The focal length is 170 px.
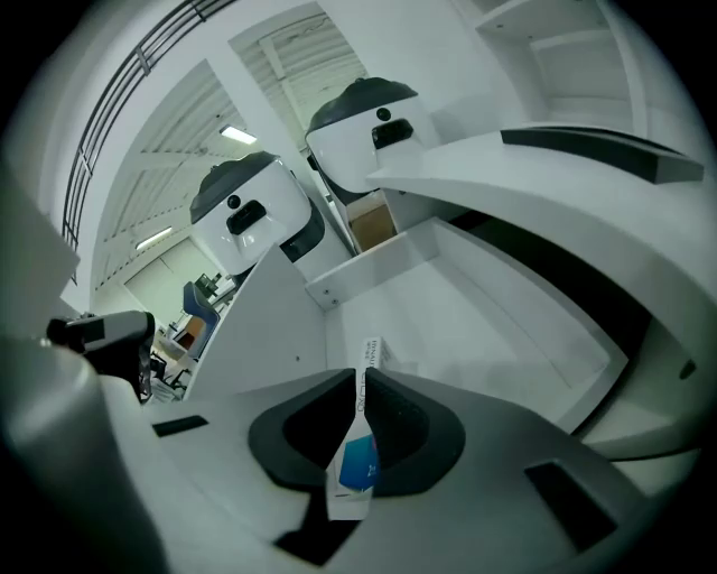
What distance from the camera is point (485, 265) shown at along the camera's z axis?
193 millimetres

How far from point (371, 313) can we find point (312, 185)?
1.22 m

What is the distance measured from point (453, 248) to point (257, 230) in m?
0.68

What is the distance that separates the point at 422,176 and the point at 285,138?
1395mm

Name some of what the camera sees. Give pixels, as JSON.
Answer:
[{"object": "blue panel", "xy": [361, 454]}]

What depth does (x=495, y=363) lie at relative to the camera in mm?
154

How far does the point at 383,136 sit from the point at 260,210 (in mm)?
533

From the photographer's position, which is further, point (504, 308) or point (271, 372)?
point (504, 308)

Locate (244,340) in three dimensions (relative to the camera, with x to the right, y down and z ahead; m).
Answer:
(-0.111, 0.053, 0.145)

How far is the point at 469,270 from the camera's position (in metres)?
0.24

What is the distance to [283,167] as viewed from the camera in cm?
59.6

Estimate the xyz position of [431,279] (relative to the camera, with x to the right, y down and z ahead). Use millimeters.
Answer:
(135, -12, 293)

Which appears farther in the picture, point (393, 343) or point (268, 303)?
point (393, 343)

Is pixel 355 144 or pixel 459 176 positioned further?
pixel 355 144

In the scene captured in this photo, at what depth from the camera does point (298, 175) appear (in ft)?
3.57

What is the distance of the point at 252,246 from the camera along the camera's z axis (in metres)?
0.61

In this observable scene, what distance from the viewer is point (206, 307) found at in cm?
108.1

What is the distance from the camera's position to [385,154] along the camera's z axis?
1.689 ft
